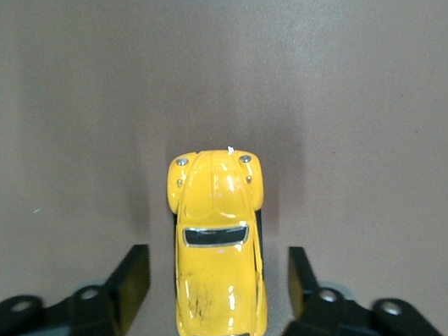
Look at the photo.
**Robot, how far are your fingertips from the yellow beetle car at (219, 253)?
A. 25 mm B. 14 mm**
A

